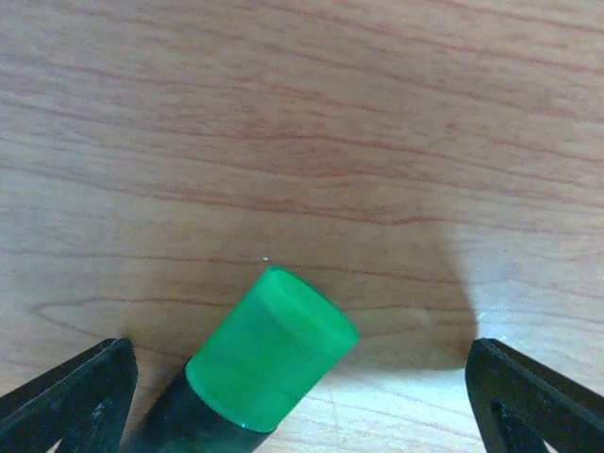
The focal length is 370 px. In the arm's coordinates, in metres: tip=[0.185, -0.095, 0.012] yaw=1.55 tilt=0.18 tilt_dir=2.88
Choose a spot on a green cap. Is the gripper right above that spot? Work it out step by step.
Green cap: pixel (284, 335)
Where the gripper would land: (301, 361)
Error right in the image ≈ -0.004 m
Error up in the image ≈ 0.017 m
Image right, in the arm's axes = (cos(yaw), sin(yaw)) = (cos(1.55), sin(1.55)) = (0.021, 1.000)
Image up, in the arm's axes = (-sin(yaw), cos(yaw)) = (-1.000, 0.021)
Move = error right × image right + error up × image up = -0.004 × (0.021, 1.000) + 0.017 × (-1.000, 0.021) = (-0.017, -0.004) m
Target = tip + move = (0.185, -0.095) + (-0.017, -0.004) = (0.168, -0.099) m
Length of the move = √((-0.017)² + (-0.004)²) = 0.017 m
Lined up (within 0.02 m)? 0.017 < 0.02, so yes
